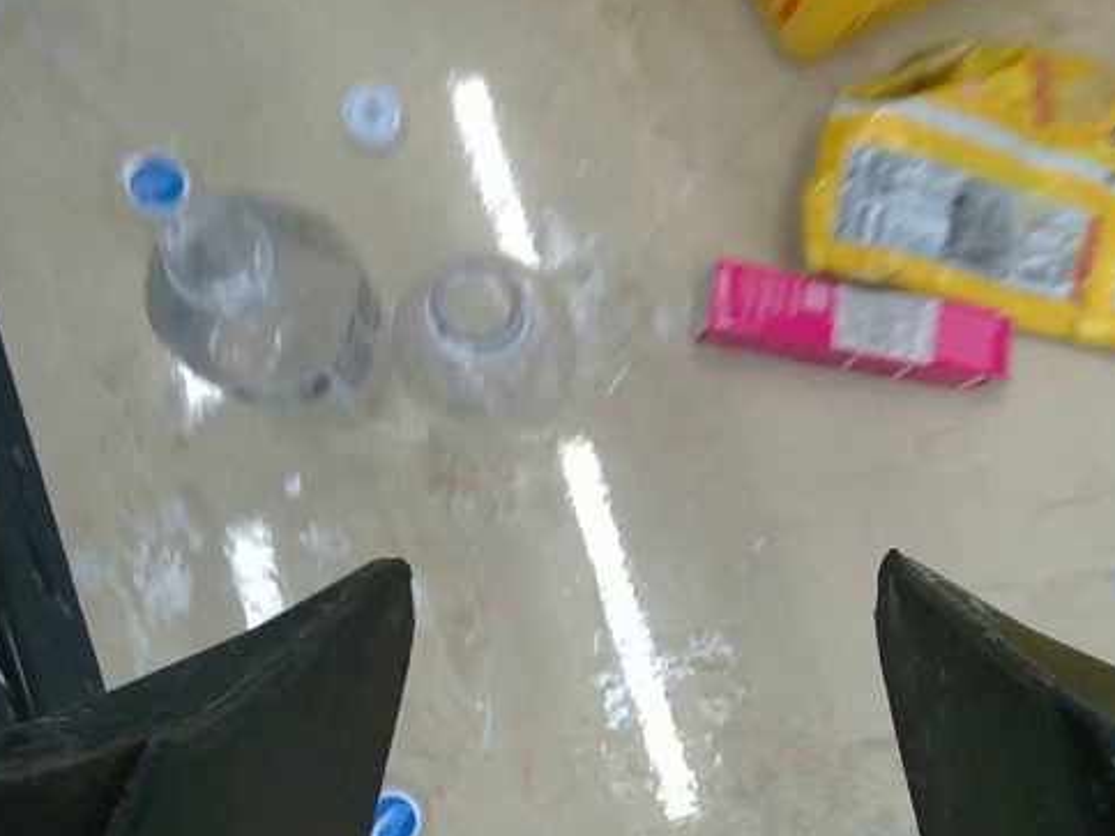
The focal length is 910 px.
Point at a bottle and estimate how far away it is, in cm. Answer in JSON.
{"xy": [259, 298], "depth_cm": 27.6}
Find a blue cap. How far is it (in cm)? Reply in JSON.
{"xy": [397, 811], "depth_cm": 43.9}
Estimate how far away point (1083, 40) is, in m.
0.539
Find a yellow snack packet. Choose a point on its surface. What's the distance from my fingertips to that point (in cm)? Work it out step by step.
Where the fingertips would meet: at (640, 576), depth ≈ 14.9 cm
Yellow snack packet: at (1012, 178), depth ≈ 48.9 cm
Ahead = object depth - fingertip depth = 48.9 - 14.9 = 34.0 cm
Right of the fingertips ≈ 19.8 cm
Down from the fingertips ≈ -17.5 cm
Total distance = √(ahead² + right² + down²) = √(34.0² + 19.8² + (-17.5)²) = 43.1 cm
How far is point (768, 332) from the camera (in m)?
0.456
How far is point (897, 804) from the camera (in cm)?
48.4
